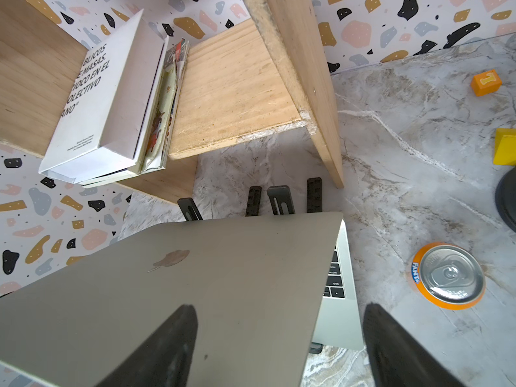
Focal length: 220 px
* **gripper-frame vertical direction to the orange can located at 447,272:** Down.
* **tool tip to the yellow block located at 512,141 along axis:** 25.0 cm.
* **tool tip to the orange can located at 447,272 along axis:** 10.6 cm.
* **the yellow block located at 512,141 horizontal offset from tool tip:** Right by 32.9 cm.
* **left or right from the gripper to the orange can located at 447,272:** Right.
